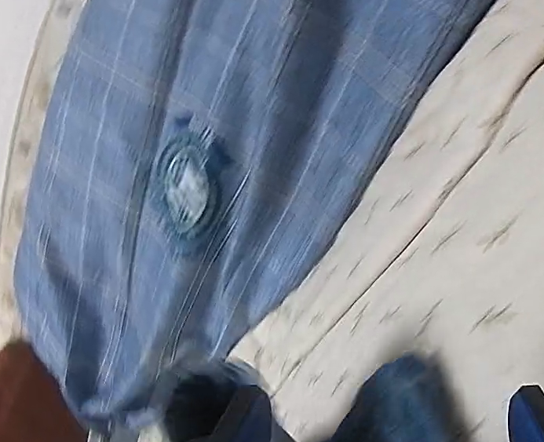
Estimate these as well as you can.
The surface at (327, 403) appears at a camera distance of 35 cm.
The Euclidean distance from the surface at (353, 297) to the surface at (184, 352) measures 32 cm.
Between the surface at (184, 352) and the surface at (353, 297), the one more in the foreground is the surface at (353, 297).
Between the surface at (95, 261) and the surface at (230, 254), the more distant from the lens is the surface at (95, 261).
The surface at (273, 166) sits 47 cm from the camera.
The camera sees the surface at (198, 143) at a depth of 51 cm.
